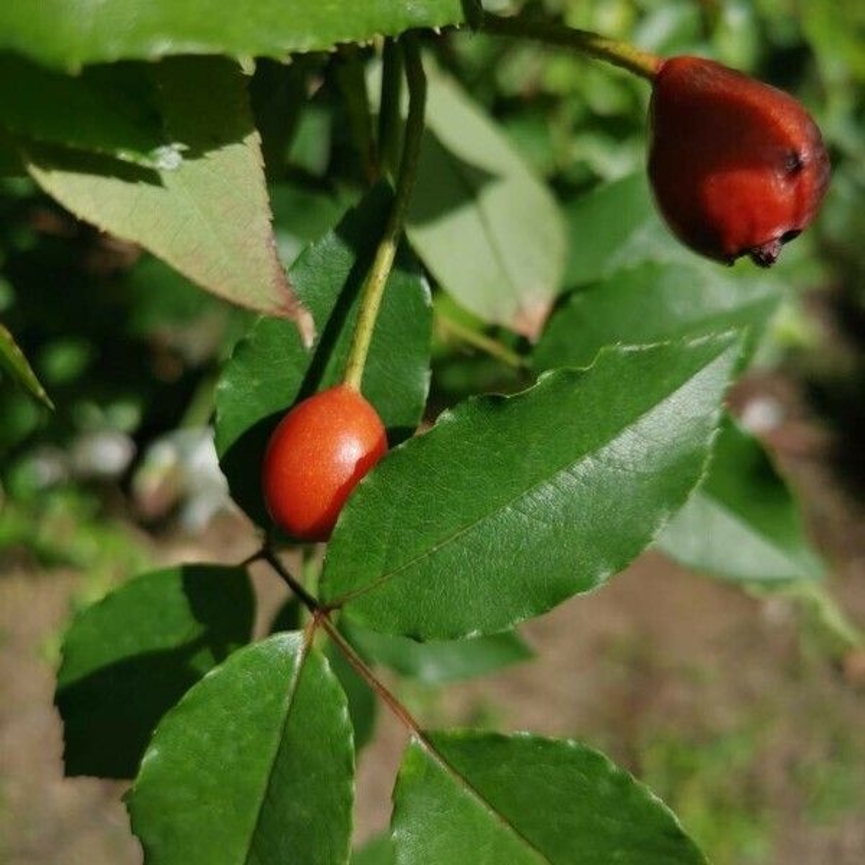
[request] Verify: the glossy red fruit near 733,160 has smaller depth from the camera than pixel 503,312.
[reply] Yes
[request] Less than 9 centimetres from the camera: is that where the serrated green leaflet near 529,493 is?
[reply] No
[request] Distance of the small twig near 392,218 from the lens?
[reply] 17.5 centimetres
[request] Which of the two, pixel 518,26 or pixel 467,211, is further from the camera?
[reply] Pixel 467,211
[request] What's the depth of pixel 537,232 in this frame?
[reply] 22.8 centimetres
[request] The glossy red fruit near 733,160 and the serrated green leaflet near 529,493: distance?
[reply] 3.4 centimetres
